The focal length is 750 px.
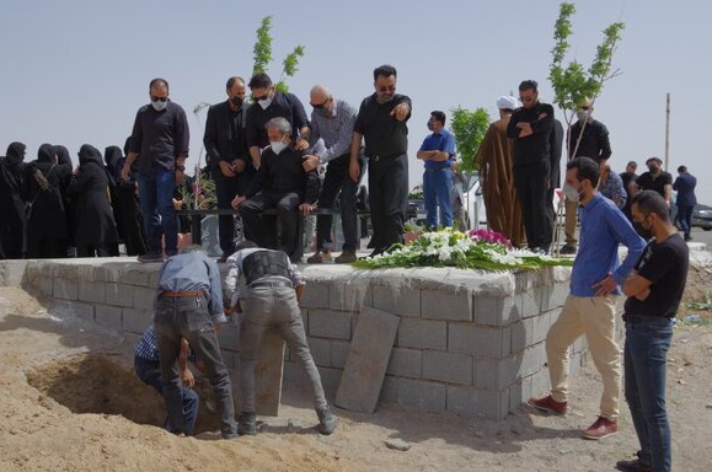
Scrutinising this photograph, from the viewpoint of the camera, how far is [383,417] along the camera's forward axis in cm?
593

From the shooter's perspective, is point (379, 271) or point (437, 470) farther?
point (379, 271)

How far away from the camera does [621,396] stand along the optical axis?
6817 mm

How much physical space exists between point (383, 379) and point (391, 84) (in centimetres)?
267

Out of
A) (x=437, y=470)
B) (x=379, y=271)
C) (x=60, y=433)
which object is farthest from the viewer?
(x=379, y=271)

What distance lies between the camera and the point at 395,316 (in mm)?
6007

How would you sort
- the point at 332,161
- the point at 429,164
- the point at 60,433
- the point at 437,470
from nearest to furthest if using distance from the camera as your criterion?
1. the point at 60,433
2. the point at 437,470
3. the point at 332,161
4. the point at 429,164

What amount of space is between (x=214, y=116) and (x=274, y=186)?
4.03ft

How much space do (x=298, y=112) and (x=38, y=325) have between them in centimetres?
357

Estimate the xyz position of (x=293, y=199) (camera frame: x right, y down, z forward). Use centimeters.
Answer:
(-58, -34, 695)

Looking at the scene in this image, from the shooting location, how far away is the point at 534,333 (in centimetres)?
630

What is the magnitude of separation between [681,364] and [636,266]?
3.83 meters

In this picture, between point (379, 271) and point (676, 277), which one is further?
point (379, 271)

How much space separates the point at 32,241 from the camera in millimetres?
9870

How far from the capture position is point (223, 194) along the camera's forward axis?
796 centimetres

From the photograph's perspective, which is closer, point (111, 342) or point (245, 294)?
point (245, 294)

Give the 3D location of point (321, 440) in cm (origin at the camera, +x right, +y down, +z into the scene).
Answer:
(-25, 147, 542)

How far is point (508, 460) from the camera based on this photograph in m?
5.28

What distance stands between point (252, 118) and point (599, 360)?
398 cm

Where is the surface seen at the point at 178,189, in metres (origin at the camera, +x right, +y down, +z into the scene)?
(-2.53, -0.66, 10.76)

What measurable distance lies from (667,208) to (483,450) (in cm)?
214

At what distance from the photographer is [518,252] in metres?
6.52

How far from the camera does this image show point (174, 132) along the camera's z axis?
25.2 ft
